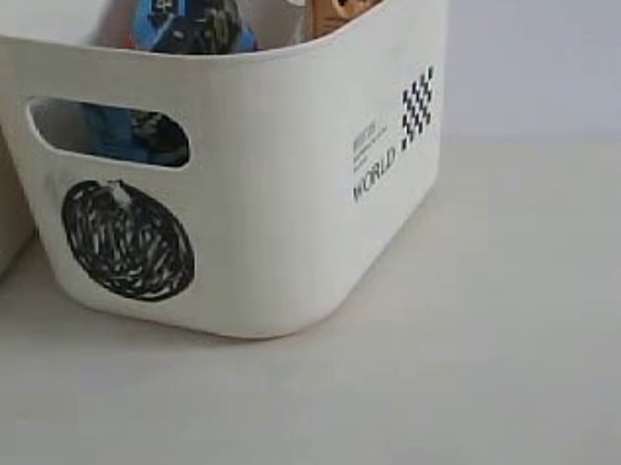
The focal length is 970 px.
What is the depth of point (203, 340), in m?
0.470
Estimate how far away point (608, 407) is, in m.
0.426
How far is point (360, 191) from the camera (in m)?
0.470
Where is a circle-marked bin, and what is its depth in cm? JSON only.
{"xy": [248, 240], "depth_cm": 42.8}
